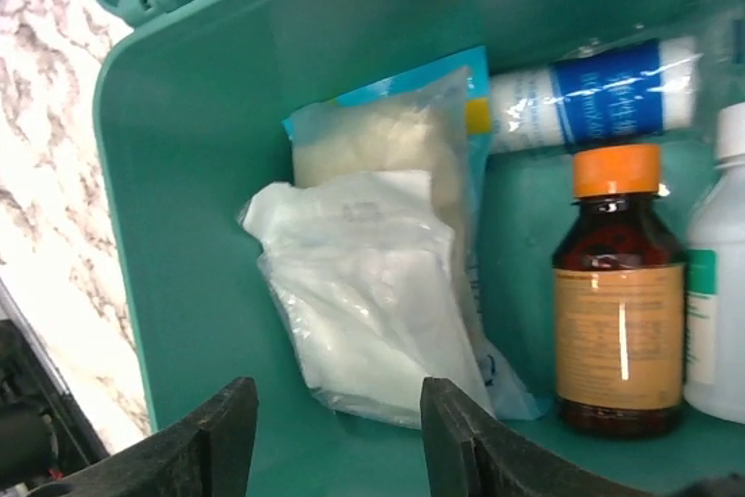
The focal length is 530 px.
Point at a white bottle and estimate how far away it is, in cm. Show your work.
Position in the image: (740, 278)
Endpoints: (738, 106), (738, 422)
Apparent size = 422 - 106 = 316 px
Actual size ≈ 9.8 cm
Distance from the camera = focal length × actual size / apparent size = 530 × 9.8 / 316 = 16.4 cm
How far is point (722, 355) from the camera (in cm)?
16.7
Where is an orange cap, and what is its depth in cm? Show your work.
Position in the image: (622, 169)
Endpoints: (615, 145), (618, 194)
Apparent size = √((618 - 615)² + (194 - 145)²) = 49 px
Actual size ≈ 1.6 cm
Distance from the camera = focal length × actual size / apparent size = 530 × 1.6 / 49 = 17.3 cm
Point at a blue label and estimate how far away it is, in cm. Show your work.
Position in the image: (610, 96)
Endpoints: (604, 53), (616, 137)
Apparent size = √((616 - 604)² + (137 - 53)²) = 85 px
Actual size ≈ 2.8 cm
Distance from the camera = focal length × actual size / apparent size = 530 × 2.8 / 85 = 17.5 cm
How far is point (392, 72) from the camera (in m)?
0.204
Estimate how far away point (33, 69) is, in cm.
37.5
